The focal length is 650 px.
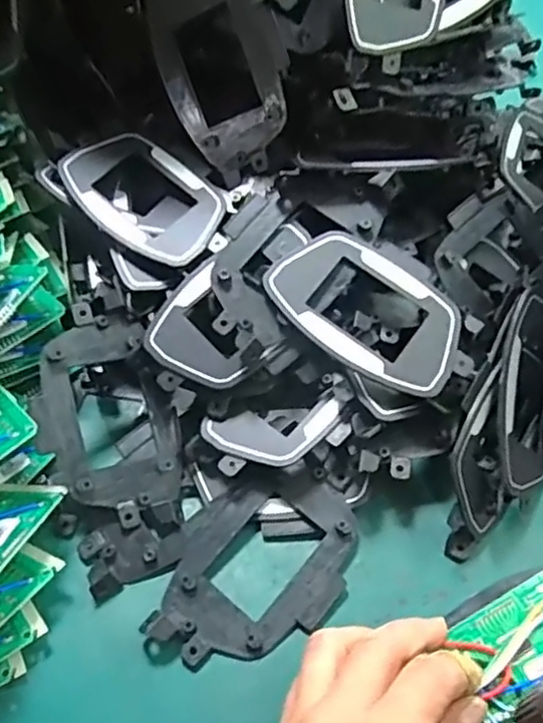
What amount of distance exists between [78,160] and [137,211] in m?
0.045

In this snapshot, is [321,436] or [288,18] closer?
[321,436]

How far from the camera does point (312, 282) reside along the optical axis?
0.338 meters

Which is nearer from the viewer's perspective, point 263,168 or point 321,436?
point 321,436

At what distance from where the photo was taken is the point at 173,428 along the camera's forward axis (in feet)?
1.130

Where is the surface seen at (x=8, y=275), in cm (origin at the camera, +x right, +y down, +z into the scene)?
(-14.4, -4.7, 36.6)

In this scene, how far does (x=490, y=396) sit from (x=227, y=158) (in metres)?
0.198

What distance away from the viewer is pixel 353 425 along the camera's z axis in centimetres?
32.6

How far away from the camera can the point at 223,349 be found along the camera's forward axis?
33.3 centimetres

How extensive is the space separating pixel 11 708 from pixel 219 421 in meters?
0.156

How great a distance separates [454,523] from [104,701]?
0.576ft

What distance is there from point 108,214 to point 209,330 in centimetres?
9.3

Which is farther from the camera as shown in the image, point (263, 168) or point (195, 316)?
point (263, 168)

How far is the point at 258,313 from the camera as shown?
1.101 ft

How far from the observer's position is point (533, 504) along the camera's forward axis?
326 mm

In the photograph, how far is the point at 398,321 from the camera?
0.352m

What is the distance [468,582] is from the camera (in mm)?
311

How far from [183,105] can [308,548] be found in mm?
256

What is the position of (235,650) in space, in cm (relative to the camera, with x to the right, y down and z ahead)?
(-1.6, 13.1, 29.3)

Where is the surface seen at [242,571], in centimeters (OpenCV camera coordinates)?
(-1.4, 10.2, 31.6)

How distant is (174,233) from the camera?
362 millimetres
